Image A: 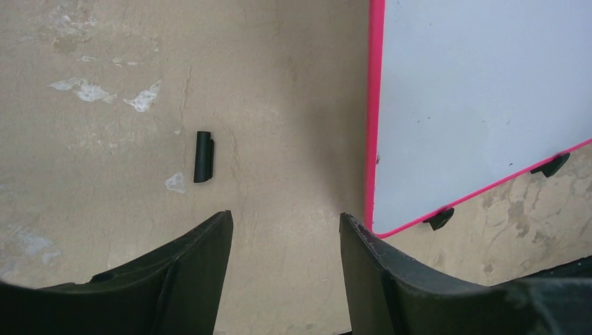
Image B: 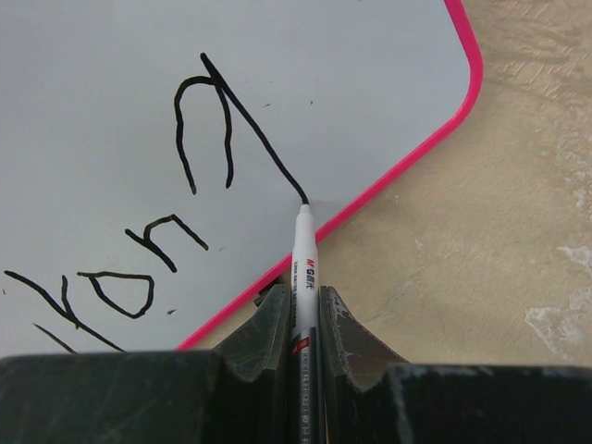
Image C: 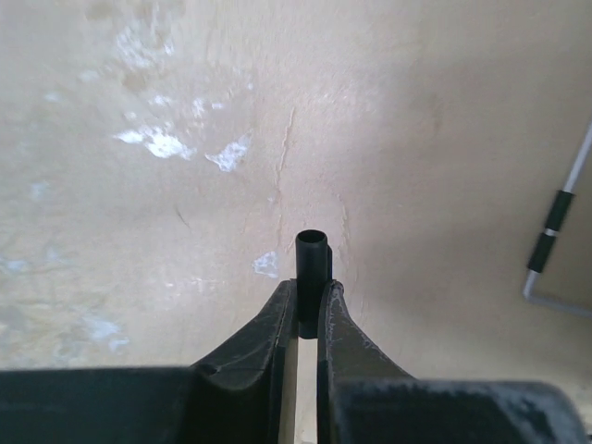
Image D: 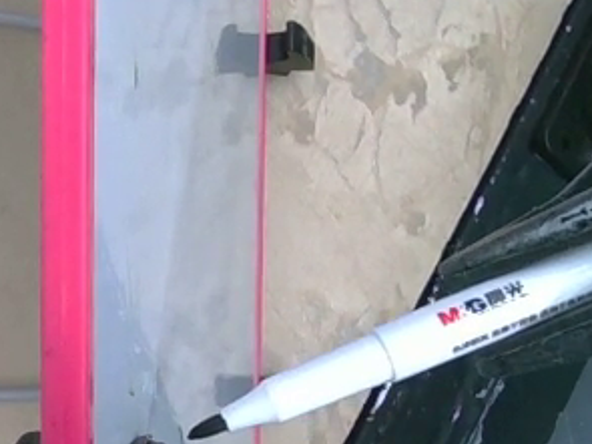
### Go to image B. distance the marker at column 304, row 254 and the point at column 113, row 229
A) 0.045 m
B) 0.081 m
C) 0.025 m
B) 0.081 m

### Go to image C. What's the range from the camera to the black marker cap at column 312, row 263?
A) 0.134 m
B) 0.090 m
A) 0.134 m

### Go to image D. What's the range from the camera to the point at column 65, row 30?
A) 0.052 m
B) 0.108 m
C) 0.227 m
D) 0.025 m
B) 0.108 m

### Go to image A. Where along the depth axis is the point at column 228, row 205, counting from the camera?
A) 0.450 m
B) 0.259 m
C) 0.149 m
B) 0.259 m

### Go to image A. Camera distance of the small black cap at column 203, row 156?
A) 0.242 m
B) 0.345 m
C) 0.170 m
A) 0.242 m

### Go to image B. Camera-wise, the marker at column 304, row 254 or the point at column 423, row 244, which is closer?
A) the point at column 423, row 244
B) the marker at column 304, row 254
B) the marker at column 304, row 254

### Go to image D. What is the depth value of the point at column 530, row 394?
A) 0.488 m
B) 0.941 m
A) 0.488 m

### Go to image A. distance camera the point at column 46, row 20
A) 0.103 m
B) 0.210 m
B) 0.210 m

